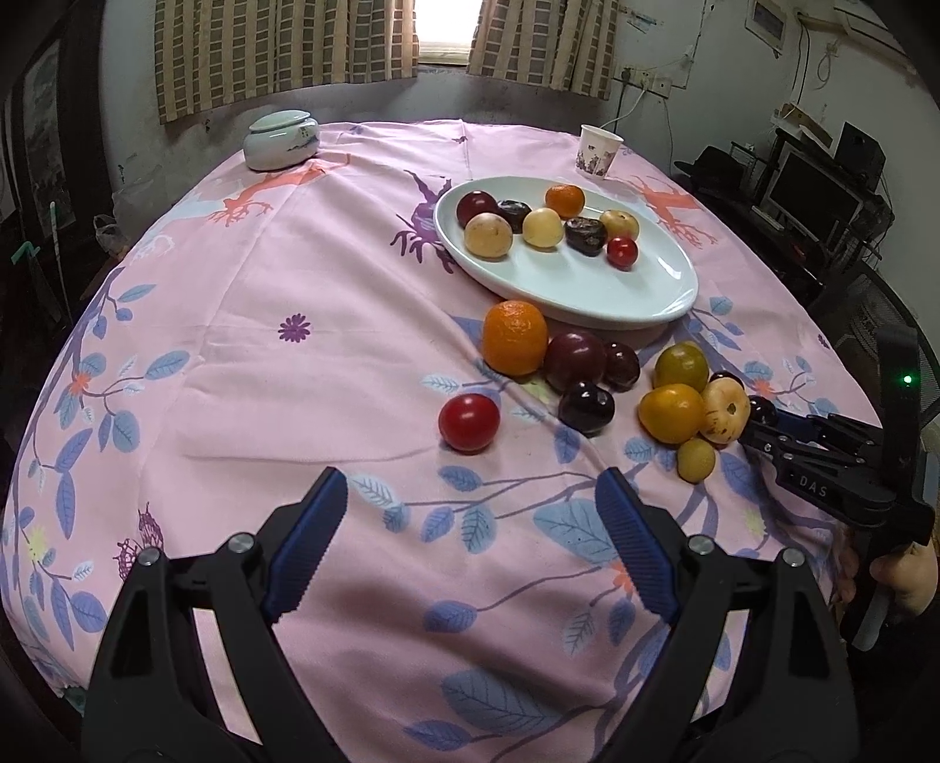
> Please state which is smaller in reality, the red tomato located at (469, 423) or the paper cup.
red tomato
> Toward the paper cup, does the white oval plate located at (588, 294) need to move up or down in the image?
up
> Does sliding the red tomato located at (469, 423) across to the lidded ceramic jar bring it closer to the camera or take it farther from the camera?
farther
